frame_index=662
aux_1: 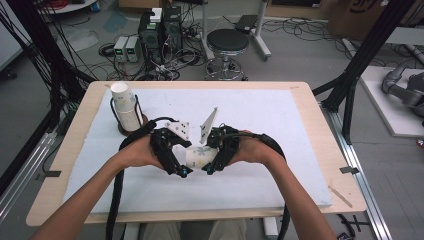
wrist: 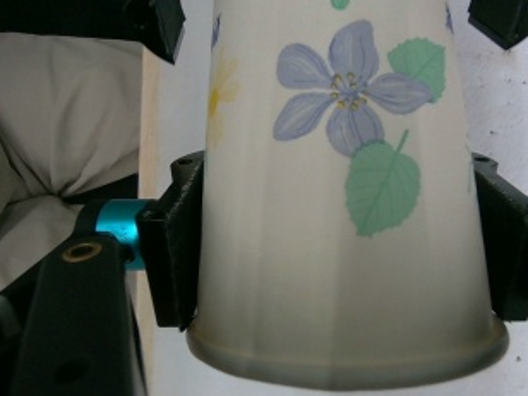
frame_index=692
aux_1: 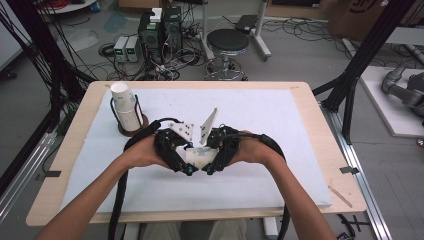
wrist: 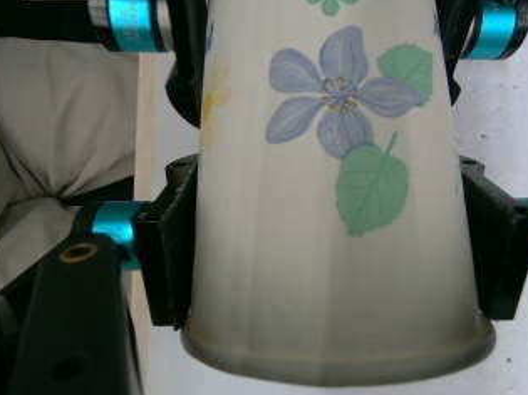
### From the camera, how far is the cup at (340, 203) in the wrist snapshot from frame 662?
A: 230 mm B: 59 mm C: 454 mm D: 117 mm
B

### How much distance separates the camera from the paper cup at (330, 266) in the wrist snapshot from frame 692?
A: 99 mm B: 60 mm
B

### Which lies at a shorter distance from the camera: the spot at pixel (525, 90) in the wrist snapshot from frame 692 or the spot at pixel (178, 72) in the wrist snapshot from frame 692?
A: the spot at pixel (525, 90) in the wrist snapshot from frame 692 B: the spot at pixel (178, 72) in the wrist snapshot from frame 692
B

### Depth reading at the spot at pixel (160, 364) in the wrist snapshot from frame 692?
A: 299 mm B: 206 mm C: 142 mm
B

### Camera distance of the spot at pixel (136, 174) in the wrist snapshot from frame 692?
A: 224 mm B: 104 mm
A

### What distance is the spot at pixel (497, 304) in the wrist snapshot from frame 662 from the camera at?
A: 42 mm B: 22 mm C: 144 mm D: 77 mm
D

